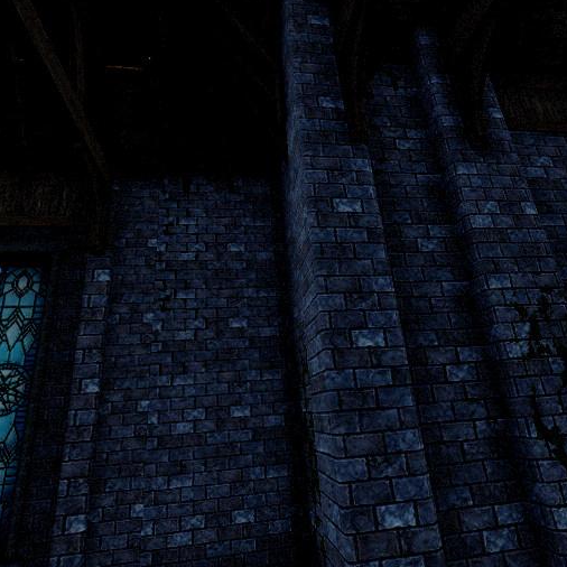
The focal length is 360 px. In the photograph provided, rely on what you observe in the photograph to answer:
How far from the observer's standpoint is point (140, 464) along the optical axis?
18.7 feet

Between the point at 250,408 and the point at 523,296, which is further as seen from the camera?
the point at 250,408

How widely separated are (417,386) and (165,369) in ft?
14.1

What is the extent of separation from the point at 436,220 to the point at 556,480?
2.90 meters

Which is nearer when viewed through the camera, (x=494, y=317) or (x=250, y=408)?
(x=494, y=317)

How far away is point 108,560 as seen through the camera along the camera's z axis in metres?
5.24

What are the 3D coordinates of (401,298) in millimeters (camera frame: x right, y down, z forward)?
(1326, 166, 4013)

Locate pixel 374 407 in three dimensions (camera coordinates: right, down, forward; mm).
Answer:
(835, 1126, 3278)

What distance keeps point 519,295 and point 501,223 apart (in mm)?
889

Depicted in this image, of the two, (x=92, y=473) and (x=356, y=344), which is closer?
(x=356, y=344)

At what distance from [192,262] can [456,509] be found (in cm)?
555

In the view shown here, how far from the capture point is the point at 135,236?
6978mm

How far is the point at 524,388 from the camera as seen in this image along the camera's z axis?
3553 mm

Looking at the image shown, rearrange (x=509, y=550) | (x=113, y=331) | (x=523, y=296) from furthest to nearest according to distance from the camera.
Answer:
1. (x=113, y=331)
2. (x=523, y=296)
3. (x=509, y=550)

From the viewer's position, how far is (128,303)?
653 centimetres

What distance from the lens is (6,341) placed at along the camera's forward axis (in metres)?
6.43

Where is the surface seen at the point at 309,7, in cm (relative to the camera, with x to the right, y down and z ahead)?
(38, -392, 504)

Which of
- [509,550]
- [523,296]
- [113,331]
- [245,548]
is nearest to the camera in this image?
[509,550]

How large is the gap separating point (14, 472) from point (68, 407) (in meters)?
1.37

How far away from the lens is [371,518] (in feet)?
9.74

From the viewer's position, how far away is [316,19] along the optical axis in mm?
4968

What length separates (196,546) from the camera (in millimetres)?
5452

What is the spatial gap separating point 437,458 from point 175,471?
4.13 m
